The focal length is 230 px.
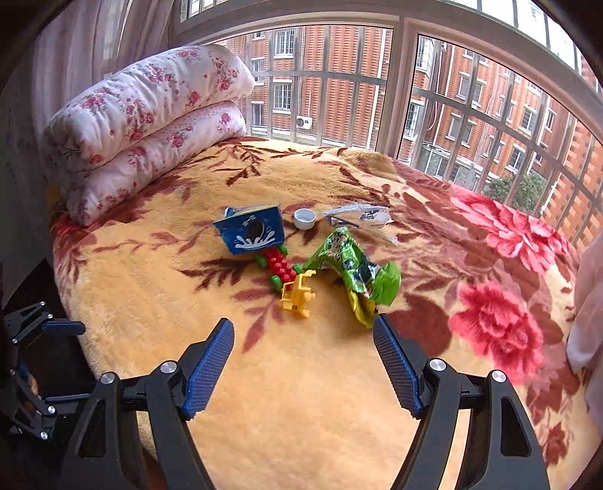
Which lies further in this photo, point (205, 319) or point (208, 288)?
point (208, 288)

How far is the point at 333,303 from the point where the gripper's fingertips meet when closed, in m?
0.148

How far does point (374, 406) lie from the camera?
0.180 metres

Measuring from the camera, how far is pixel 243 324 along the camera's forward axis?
9.39 inches

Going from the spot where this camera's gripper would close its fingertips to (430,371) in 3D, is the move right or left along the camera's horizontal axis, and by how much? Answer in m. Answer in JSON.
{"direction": "right", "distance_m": 0.047}

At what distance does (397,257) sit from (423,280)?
52mm

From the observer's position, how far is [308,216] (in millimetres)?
345

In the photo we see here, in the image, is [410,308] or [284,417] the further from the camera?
[410,308]

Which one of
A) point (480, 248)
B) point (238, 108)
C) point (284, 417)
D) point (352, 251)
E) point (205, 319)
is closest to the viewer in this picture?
point (284, 417)

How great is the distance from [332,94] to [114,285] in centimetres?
75.5

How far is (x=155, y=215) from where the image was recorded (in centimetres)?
37.4

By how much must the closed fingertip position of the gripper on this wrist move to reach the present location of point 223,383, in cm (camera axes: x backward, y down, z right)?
(-4.7, 7.1, -7.2)

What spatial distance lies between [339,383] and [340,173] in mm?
418

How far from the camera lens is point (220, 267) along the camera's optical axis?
29.6 cm

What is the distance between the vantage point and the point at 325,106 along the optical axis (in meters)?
0.633

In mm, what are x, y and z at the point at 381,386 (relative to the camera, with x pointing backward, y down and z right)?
(-201, 127, 79)

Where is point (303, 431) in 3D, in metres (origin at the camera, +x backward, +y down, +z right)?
(-0.154, 0.140, 0.000)

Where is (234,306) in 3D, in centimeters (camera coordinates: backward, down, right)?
(-26.0, 5.2, -8.0)

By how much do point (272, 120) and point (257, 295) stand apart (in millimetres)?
765

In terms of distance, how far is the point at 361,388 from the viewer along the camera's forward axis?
19.7 centimetres

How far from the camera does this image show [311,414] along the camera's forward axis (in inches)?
6.57

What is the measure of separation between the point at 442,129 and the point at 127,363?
0.818 meters

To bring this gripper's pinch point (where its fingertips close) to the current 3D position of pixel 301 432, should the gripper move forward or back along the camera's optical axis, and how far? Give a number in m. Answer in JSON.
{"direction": "forward", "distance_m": 0.024}

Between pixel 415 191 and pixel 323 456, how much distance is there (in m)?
0.505

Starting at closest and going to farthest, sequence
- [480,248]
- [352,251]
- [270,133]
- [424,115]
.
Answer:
[352,251] → [480,248] → [424,115] → [270,133]

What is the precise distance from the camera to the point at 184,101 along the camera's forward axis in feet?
1.309

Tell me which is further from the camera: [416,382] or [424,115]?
[424,115]
